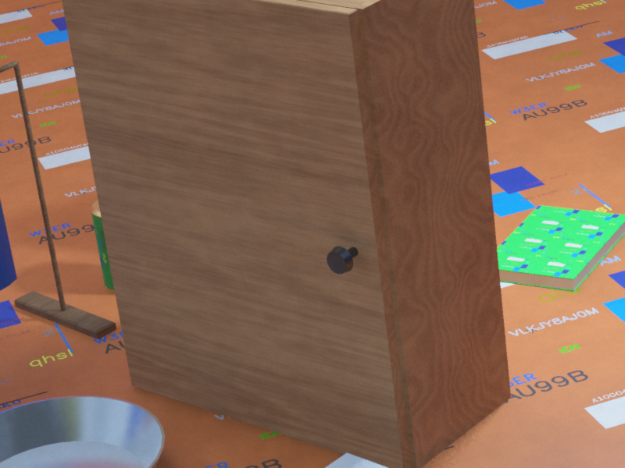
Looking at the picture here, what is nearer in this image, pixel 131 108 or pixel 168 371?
pixel 131 108

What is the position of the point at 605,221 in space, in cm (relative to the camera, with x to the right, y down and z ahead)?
(35.9, -1.6, 254.1)

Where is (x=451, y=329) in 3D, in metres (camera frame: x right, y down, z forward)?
(0.141, 0.097, 2.103)

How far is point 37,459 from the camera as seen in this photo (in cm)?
220.8

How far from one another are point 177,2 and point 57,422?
1.638 feet

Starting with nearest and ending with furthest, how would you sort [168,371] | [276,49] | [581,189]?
[276,49] → [168,371] → [581,189]

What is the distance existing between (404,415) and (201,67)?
1.319 feet

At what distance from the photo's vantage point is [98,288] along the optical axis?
8.470 feet

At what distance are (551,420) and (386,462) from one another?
0.186 m

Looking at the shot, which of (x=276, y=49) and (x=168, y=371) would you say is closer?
(x=276, y=49)

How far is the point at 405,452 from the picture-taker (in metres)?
2.092

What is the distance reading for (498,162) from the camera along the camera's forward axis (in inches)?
109.69

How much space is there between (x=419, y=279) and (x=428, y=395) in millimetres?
129

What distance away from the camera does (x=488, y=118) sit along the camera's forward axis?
2930mm

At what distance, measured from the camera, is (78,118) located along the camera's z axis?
123.30 inches

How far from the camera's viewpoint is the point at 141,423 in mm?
2194

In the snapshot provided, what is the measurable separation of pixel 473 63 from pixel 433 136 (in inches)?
3.51

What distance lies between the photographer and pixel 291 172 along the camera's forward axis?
6.642 ft

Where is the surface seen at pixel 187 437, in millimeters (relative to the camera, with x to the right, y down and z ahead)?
(-134, 219, 2220)

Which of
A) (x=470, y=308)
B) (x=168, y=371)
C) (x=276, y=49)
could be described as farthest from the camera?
(x=168, y=371)

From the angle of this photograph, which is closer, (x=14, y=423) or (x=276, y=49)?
(x=276, y=49)

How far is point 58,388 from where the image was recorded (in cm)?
235.6

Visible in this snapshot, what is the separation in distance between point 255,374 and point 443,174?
1.034 ft
